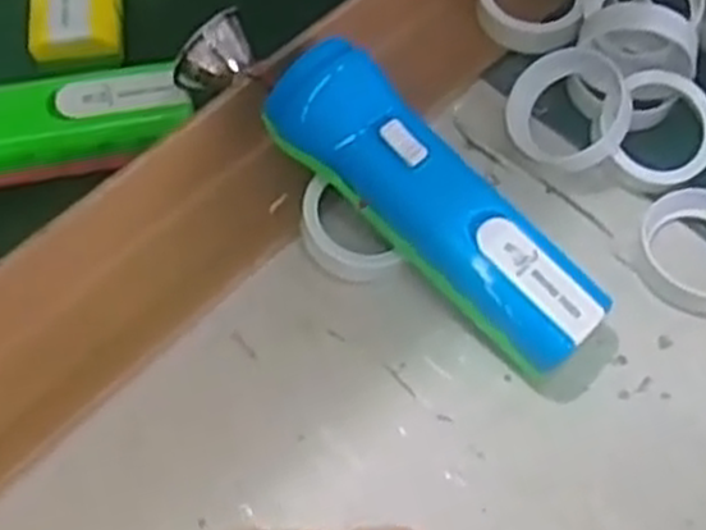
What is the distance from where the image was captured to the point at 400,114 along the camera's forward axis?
403 mm

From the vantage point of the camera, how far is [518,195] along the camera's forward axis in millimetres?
452

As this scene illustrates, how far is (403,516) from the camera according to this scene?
381mm

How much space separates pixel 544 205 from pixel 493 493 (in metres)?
0.135

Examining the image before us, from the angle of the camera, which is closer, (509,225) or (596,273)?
(509,225)

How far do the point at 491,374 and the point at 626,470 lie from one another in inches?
2.53

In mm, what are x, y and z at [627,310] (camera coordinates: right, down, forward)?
(116, 19, 422)

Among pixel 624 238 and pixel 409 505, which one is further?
pixel 624 238

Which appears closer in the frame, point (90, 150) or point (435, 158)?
point (435, 158)

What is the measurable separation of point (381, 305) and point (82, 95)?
0.530 feet

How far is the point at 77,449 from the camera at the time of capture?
1.265ft

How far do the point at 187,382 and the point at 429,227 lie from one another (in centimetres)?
11.4

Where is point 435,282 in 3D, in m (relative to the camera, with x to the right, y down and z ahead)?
(0.033, 0.007, 0.404)

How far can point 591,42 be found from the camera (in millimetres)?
456

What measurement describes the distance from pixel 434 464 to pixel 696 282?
0.140 m

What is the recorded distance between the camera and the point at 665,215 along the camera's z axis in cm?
43.5

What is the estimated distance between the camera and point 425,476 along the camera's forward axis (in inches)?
15.24

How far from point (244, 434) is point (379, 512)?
0.060 metres

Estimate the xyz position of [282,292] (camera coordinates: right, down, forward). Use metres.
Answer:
(-0.030, 0.012, 0.423)

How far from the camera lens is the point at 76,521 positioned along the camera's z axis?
373 millimetres

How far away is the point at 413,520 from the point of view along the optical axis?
1.248ft
